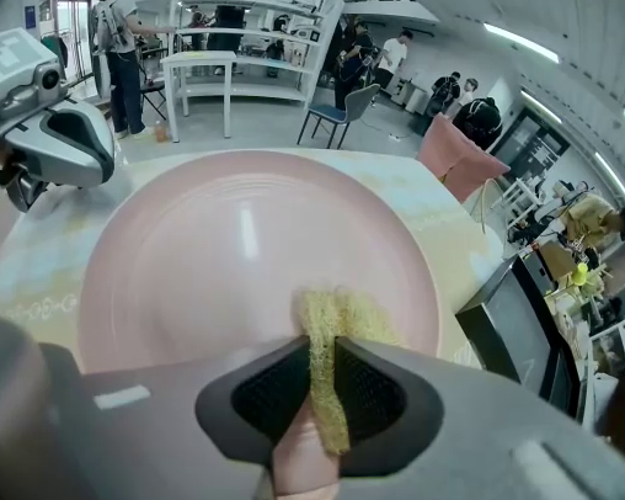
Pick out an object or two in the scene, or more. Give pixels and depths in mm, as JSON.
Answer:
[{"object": "yellow sponge", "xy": [322, 331], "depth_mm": 106}]

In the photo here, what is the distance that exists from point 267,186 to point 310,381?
0.170 metres

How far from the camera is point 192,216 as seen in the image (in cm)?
14.4

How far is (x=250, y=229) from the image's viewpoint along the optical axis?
0.518ft

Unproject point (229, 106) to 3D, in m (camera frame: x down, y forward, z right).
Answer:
(-1.313, 1.384, -0.787)

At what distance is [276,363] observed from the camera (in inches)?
2.96

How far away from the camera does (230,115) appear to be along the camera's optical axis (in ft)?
6.201

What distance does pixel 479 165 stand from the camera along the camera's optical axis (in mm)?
900

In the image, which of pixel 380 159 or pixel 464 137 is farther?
pixel 464 137

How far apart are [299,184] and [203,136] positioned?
2054 millimetres

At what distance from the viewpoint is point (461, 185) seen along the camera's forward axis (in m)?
1.108

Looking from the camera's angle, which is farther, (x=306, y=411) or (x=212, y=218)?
(x=212, y=218)

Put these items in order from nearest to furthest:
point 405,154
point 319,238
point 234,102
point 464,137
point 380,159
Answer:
point 319,238 < point 380,159 < point 464,137 < point 234,102 < point 405,154

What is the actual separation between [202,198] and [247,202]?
0.137 ft

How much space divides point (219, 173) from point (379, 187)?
0.208m

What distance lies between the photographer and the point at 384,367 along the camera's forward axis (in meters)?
0.064

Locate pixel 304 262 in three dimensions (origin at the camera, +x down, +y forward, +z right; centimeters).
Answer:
(1.1, 15.2, -0.7)

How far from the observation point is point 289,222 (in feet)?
0.557
